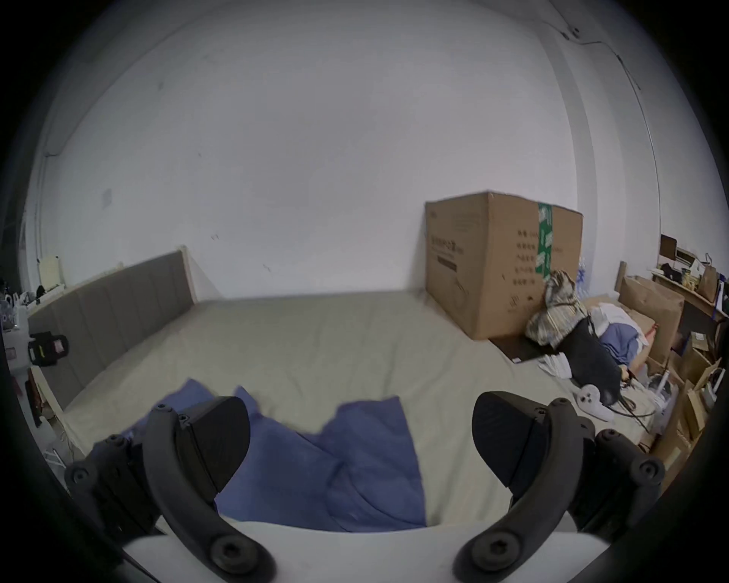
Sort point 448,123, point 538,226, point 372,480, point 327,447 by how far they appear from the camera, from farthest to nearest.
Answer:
point 448,123
point 538,226
point 327,447
point 372,480

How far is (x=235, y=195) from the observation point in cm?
100.5

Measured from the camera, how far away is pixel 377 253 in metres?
1.20

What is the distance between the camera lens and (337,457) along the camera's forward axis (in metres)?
0.33

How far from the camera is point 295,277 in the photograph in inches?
46.58

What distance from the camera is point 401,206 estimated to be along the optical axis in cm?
113.1

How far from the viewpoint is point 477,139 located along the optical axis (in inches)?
40.21

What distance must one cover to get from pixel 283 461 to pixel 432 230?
40.64 inches

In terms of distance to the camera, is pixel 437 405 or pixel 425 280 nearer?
pixel 437 405

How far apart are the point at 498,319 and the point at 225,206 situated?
145.3 cm

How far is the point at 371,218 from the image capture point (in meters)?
1.14

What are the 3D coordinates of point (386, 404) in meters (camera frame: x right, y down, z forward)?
(0.052, 0.269, 0.473)

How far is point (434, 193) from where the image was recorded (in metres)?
1.12

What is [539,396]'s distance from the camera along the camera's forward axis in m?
0.41

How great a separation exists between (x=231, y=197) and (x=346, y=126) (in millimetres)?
757

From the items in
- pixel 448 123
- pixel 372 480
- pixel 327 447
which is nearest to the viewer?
pixel 372 480

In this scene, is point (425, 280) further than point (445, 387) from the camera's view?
Yes

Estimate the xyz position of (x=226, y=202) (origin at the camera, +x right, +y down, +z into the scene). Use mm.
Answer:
(-795, -512, 1009)

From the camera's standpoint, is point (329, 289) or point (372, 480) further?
point (329, 289)

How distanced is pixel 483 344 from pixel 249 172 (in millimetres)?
1407

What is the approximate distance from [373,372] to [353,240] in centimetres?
77.1

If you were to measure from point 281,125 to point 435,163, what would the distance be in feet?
2.97

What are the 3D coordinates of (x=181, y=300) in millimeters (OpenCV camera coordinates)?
(-1165, 56, 1050)
